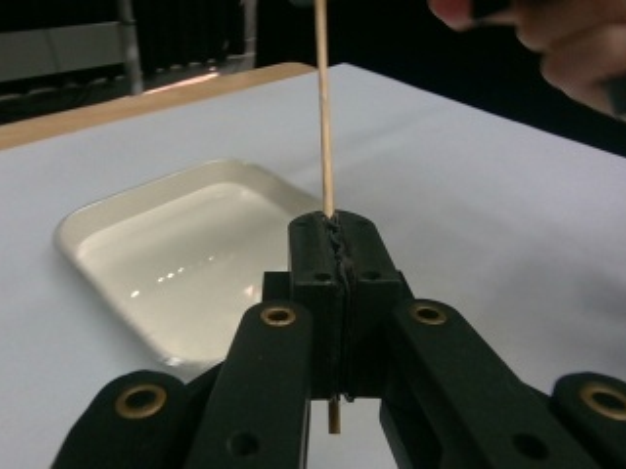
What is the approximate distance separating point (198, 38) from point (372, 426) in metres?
2.536

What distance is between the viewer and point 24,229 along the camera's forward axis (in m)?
0.265

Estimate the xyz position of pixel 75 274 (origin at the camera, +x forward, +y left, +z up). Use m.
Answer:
(0.240, 0.139, -0.024)

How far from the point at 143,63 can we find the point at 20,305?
2.283 meters

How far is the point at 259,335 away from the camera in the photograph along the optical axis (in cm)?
6.7

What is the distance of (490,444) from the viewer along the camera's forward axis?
0.048m

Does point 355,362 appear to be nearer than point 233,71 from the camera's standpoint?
Yes

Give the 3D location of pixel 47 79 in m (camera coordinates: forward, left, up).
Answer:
(1.882, 1.226, 0.720)

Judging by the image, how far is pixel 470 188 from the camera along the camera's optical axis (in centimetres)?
37.2

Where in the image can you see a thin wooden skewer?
(323,108)

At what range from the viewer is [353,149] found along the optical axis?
0.407 metres

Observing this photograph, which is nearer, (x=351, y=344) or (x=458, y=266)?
(x=351, y=344)

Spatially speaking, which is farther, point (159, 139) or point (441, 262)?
point (159, 139)

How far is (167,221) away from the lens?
0.287 meters

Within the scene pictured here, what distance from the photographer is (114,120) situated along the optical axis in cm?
44.0

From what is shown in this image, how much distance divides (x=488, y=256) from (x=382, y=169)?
0.414 ft

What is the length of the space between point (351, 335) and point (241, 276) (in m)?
0.181

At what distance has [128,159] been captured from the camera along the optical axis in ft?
1.146
